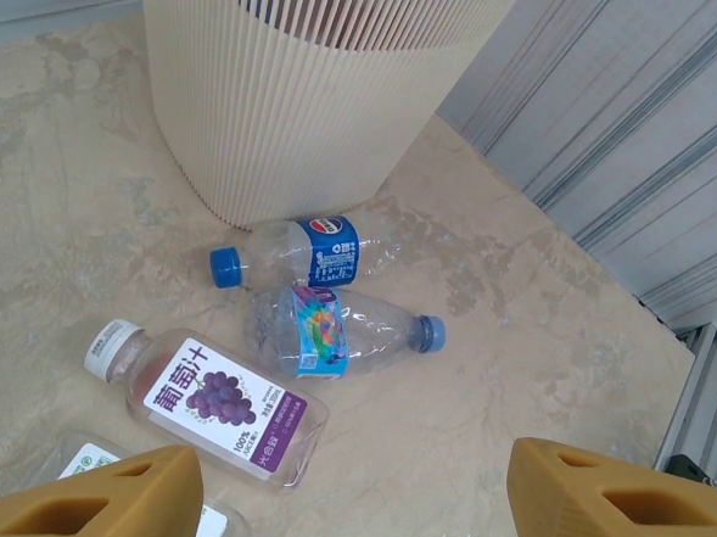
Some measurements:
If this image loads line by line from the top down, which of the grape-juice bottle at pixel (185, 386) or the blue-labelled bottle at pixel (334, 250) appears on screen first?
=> the blue-labelled bottle
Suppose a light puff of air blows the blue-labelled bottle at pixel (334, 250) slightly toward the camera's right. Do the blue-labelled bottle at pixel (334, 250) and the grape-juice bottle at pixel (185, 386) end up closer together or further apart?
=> further apart
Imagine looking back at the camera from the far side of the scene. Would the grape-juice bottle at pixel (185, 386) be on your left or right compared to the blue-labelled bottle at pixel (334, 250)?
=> right
